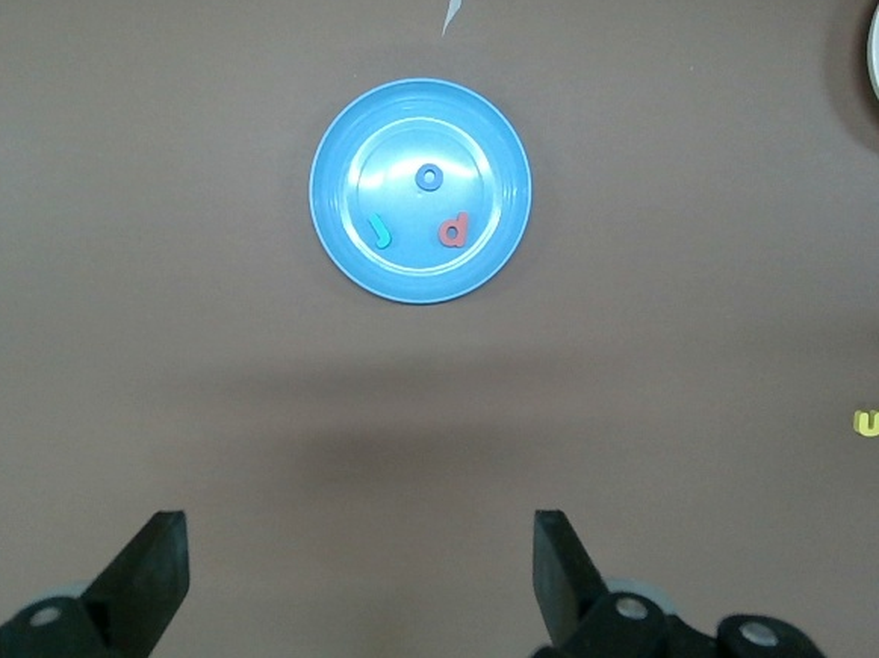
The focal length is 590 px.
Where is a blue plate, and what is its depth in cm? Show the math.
Position in the image: (348, 233)
Edges: (420, 77), (420, 304)
Span in the image = 304 - 77 = 227 px
Real span ≈ 20.0 cm
Depth = focal length × real span / span in the image = 590 × 20.0 / 227 = 52.0 cm
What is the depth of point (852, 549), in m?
0.580
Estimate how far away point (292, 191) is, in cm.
54.3
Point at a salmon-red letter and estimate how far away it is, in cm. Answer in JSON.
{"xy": [456, 230], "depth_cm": 54.1}
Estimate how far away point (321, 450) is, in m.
0.567
